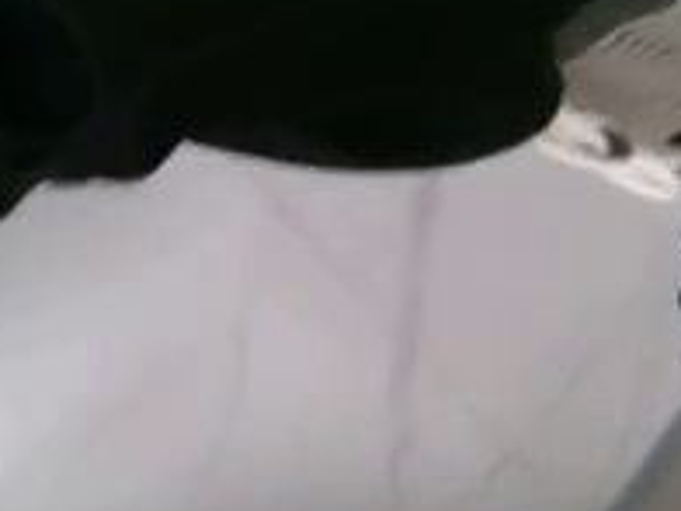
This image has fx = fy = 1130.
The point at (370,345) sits 844 mm from the camera.
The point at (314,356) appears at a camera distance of 821 mm.
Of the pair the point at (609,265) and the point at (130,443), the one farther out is the point at (609,265).
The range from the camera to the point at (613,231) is 943 mm.
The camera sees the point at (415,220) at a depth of 831 mm.
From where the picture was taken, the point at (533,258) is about 903 mm away.
